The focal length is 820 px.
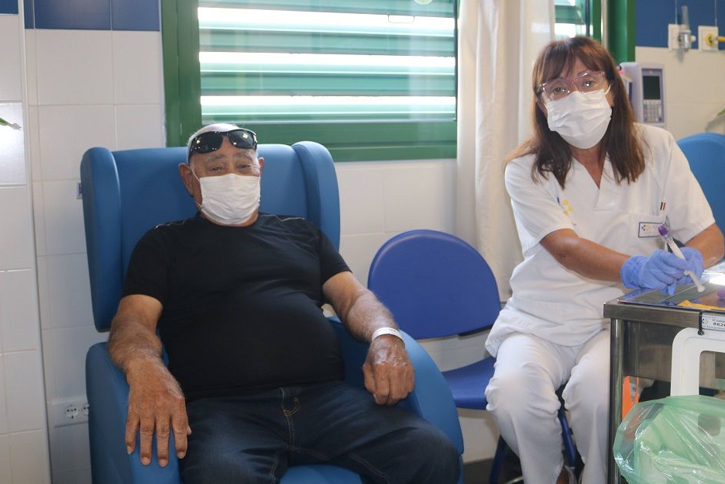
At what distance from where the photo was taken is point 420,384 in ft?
6.24

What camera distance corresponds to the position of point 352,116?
9.46ft

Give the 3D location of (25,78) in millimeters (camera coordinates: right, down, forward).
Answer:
(-869, -421, 2133)

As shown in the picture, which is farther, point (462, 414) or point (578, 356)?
point (462, 414)

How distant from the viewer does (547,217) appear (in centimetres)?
220

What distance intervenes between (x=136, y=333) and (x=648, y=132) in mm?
1494

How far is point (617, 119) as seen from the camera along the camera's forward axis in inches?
89.7

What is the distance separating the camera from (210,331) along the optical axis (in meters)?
2.01

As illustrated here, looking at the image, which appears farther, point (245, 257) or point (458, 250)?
point (458, 250)

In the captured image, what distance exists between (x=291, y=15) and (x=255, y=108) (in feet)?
1.10

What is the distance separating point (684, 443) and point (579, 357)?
717 mm

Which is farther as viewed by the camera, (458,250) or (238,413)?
(458,250)

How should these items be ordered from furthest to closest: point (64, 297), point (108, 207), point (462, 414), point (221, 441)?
1. point (462, 414)
2. point (64, 297)
3. point (108, 207)
4. point (221, 441)

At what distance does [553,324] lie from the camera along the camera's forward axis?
2212 millimetres

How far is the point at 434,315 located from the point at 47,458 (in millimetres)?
1170

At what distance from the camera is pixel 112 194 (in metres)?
2.08

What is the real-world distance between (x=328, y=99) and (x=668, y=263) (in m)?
1.45

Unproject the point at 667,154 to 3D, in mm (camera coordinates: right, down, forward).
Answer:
(853, -244, 2277)

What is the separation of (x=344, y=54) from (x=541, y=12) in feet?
2.29

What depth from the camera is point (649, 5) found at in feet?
10.9

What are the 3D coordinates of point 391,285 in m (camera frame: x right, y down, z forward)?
(0.09, 0.13, 2.53)

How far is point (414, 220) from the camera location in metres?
2.89

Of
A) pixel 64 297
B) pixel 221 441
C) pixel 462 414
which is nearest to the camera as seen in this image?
pixel 221 441
